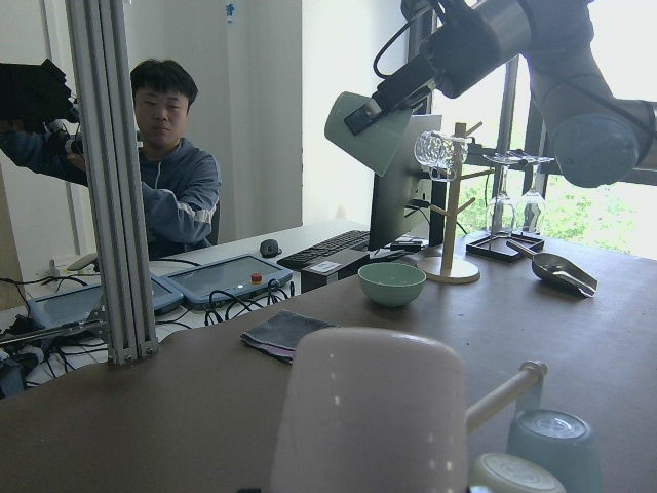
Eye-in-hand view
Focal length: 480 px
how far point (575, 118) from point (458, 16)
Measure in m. 0.165
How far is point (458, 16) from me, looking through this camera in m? 0.504
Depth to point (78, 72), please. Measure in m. 0.587
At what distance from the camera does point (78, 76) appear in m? 0.589
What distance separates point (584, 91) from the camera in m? 0.502
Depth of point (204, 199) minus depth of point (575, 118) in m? 1.014
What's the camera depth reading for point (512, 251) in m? 1.256
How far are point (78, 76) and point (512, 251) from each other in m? 1.059
